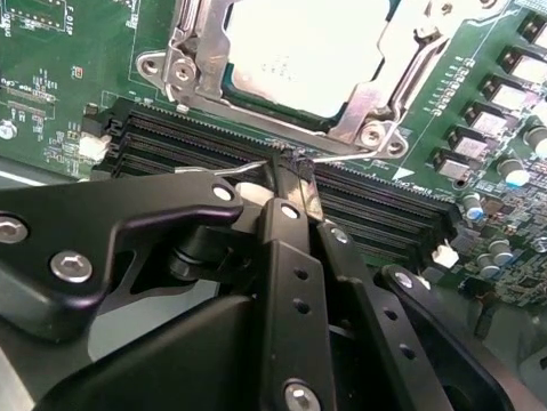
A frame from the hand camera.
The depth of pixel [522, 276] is 215 mm.
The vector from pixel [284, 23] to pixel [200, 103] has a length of 43 mm.
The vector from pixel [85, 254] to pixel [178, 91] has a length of 96 mm.
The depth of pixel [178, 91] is 158 mm.
